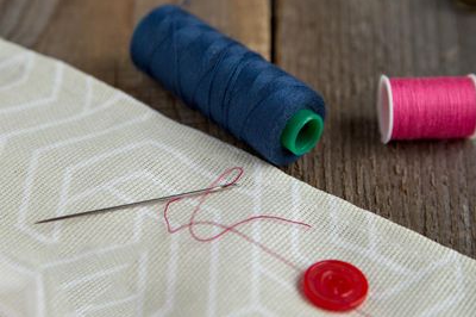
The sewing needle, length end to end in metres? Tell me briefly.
About 0.055 m.
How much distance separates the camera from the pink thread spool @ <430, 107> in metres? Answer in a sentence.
Its depth is about 0.363 m.
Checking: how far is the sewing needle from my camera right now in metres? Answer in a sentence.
It's roughly 0.340 m from the lens.
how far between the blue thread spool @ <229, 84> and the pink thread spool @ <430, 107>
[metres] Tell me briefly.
About 0.058 m.
